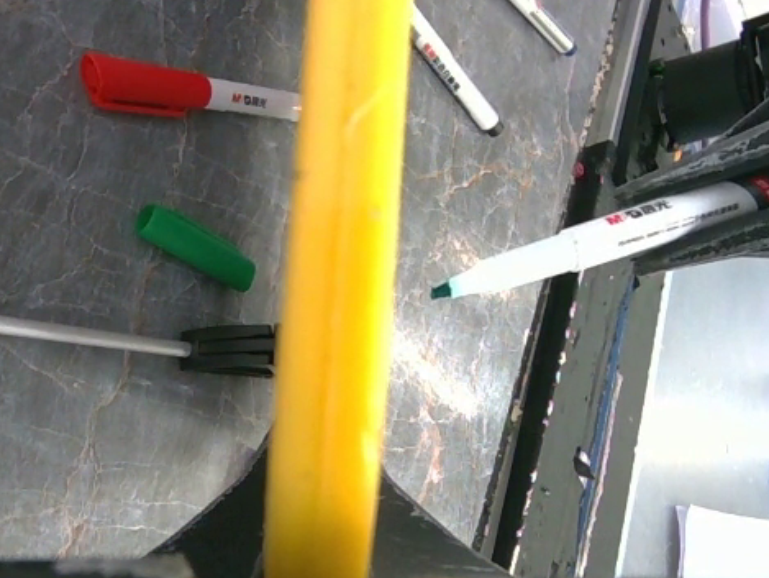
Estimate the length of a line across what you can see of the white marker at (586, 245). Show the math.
Real span ≈ 7.6 cm
Endpoints: (434, 297), (749, 191)
Span in pixels = sqrt((749 - 434)^2 + (297 - 191)^2) = 332 px
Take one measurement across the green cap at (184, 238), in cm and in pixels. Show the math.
Real span ≈ 4.4 cm
Endpoints: (139, 213), (253, 278)
Span in pixels = sqrt((253 - 139)^2 + (278 - 213)^2) = 131 px
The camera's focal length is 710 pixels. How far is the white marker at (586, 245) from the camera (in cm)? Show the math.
Depth = focal length * real span / span in pixels = 710 * 7.6 / 332 = 16.3 cm
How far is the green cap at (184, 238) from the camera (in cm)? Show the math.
Depth = focal length * real span / span in pixels = 710 * 4.4 / 131 = 23.8 cm
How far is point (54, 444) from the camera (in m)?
0.197
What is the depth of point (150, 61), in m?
0.226
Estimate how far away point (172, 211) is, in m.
0.221
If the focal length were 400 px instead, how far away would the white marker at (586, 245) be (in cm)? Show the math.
Depth = focal length * real span / span in pixels = 400 * 7.6 / 332 = 9.2 cm
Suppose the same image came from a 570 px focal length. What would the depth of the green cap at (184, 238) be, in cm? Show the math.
Depth = focal length * real span / span in pixels = 570 * 4.4 / 131 = 19.1 cm
